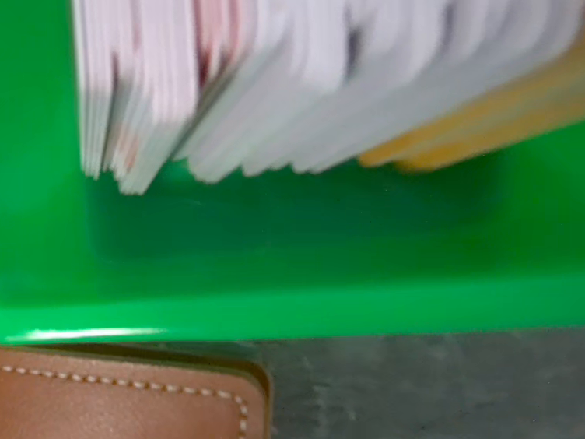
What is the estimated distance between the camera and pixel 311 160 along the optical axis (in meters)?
0.096

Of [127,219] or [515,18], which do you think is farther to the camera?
[127,219]

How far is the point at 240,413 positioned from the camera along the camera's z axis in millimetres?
90

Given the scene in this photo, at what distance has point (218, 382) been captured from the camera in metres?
0.090

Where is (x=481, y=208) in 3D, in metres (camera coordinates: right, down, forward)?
(0.029, -0.001, 0.109)

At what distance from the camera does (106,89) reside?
60mm

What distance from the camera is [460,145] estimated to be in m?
0.091

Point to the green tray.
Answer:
(345, 317)

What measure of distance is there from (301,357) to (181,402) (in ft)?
0.092

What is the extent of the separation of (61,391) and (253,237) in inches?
1.86

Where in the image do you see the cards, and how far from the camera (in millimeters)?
(304, 10), 59 millimeters

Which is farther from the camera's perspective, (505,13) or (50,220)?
(50,220)

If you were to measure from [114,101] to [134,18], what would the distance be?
1.1 cm

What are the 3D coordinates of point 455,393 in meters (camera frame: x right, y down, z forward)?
(0.028, 0.030, 0.108)

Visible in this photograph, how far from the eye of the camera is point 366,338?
0.109m

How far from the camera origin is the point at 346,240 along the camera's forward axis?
0.109m

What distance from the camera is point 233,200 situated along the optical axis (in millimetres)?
109

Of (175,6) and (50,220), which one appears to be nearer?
(175,6)

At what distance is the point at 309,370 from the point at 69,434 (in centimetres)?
4.9
